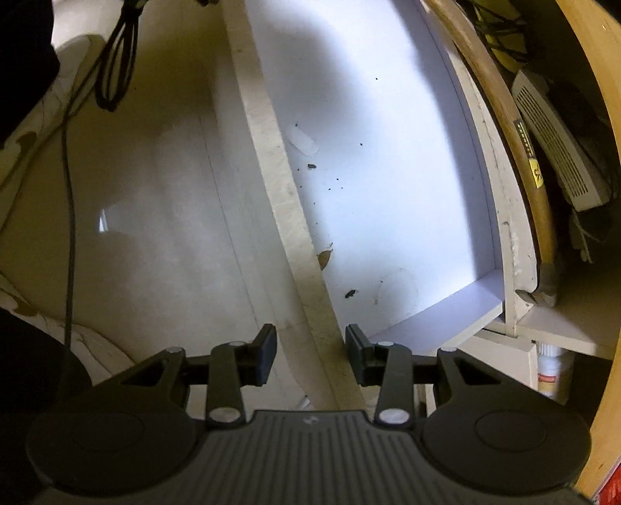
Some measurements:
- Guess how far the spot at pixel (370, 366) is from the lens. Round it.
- approximately 10 cm
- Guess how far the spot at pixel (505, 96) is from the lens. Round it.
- approximately 17 cm
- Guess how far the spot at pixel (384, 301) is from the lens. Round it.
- approximately 26 cm
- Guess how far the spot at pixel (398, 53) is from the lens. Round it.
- approximately 25 cm
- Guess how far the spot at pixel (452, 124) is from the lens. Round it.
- approximately 29 cm
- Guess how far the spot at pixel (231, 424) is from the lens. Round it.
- approximately 5 cm
